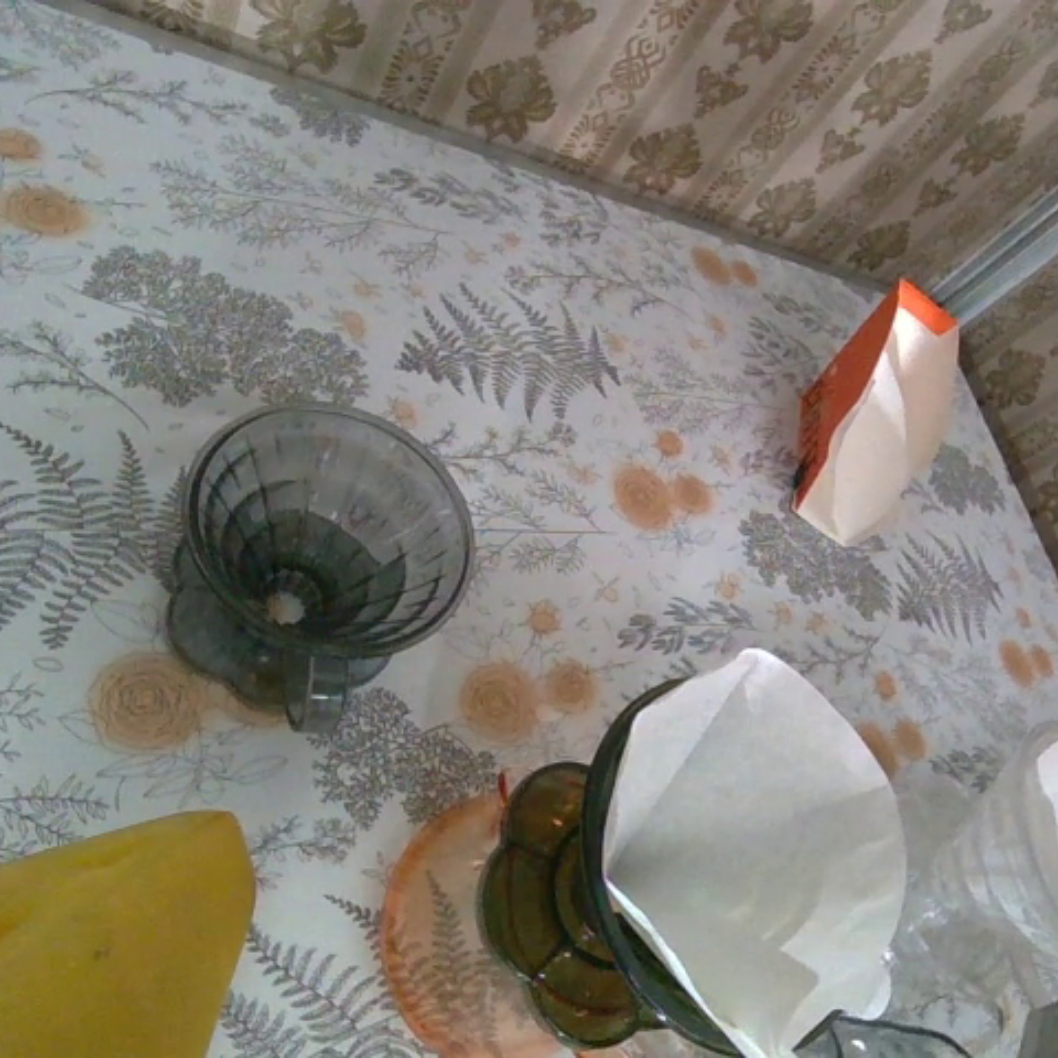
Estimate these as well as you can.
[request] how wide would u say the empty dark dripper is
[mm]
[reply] 98mm
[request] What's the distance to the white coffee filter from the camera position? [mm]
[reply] 280mm
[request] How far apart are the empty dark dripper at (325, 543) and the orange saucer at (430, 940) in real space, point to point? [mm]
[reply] 170mm
